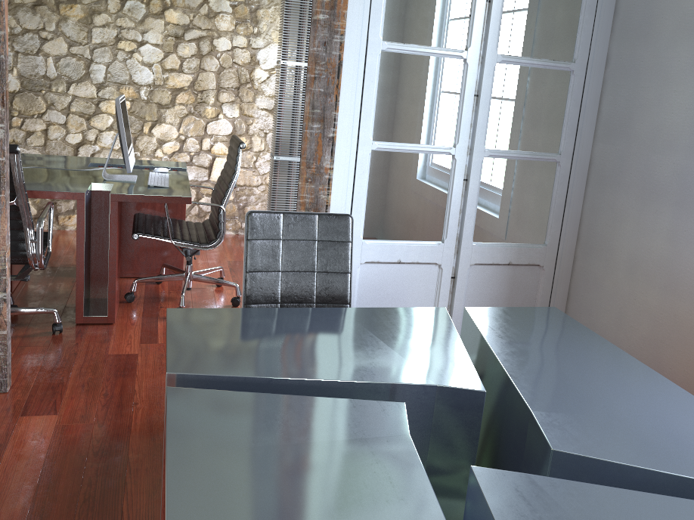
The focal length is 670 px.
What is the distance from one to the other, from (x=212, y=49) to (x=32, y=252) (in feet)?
9.29

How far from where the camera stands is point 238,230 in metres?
5.91

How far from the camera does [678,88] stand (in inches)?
105

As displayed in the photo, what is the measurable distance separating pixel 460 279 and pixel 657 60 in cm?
129

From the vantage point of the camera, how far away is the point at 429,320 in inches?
91.6

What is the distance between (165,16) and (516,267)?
3.60 m

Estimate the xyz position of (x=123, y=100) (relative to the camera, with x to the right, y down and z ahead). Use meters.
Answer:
(-1.33, -0.95, 3.93)

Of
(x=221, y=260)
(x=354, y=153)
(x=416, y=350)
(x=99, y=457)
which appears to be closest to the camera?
(x=416, y=350)

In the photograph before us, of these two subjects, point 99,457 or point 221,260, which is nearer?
point 99,457

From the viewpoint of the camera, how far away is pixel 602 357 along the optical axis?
7.03ft

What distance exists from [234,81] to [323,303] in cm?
344

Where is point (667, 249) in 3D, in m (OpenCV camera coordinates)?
(1.31, -0.05, 2.74)

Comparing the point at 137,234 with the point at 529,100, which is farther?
the point at 137,234

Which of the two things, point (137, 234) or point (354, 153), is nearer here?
point (354, 153)

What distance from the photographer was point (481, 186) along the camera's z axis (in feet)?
10.3

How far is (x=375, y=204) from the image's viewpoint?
3020mm

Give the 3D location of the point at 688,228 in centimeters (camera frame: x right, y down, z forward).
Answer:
(135, -12, 263)

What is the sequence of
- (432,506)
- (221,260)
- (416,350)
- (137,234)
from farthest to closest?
(221,260) → (137,234) → (416,350) → (432,506)

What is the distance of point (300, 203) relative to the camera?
2911 mm

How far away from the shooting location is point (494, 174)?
3128 millimetres

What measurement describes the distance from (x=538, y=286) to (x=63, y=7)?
4.13 meters

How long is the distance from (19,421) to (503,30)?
8.57 feet

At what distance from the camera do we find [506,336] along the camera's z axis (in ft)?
7.34
